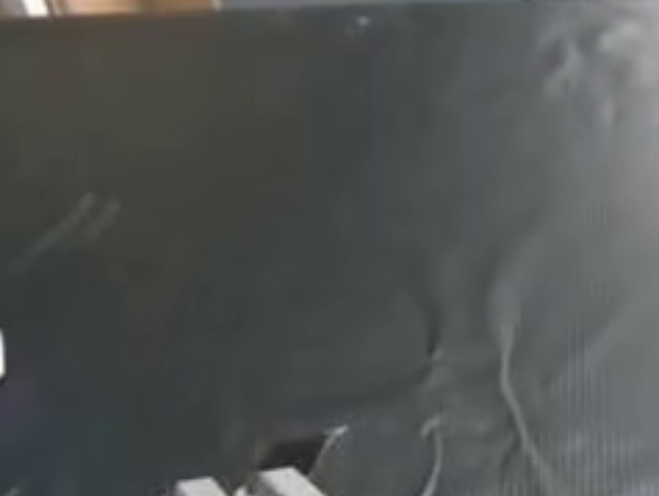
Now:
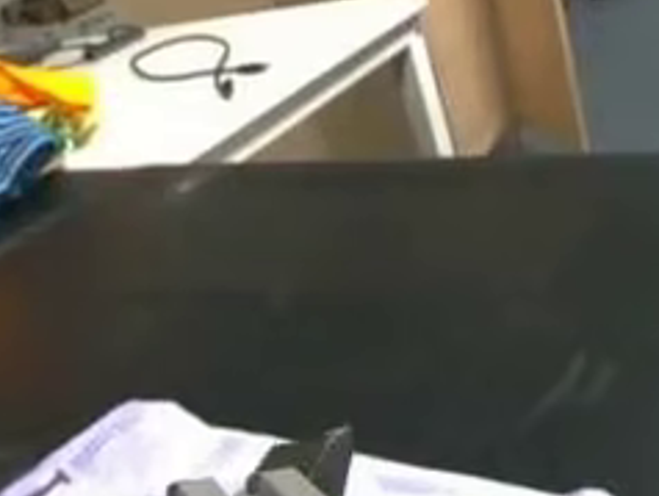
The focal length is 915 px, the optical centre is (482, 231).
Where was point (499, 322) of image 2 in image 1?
[10, 172]
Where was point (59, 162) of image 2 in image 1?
out of view
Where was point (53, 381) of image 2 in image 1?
out of view
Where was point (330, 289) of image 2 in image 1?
out of view
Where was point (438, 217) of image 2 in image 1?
out of view
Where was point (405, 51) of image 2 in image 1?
out of view
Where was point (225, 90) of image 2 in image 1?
out of view
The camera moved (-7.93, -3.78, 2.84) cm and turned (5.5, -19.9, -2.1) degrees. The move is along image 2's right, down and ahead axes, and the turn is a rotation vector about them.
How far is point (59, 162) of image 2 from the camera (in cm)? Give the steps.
Match in image 1: out of view, so can't triangulate
Depth: about 96.6 cm
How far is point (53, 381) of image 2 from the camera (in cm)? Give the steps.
Match in image 1: out of view, so can't triangulate
Depth: about 57.3 cm
